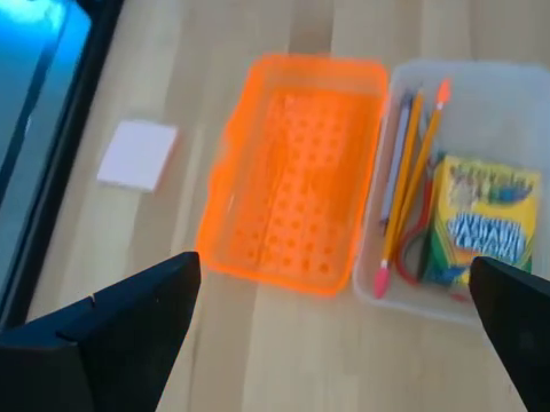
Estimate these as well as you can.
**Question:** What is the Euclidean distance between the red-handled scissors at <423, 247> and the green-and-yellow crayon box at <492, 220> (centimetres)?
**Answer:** About 5 cm.

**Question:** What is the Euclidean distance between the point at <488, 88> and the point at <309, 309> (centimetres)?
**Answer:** About 26 cm.

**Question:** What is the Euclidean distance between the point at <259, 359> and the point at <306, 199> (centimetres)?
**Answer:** About 15 cm.

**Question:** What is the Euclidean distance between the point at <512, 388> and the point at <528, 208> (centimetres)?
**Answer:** About 13 cm.

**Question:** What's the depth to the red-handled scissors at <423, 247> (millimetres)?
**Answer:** About 286 mm from the camera.

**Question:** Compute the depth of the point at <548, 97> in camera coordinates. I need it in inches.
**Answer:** The point at <548, 97> sits about 12 in away.

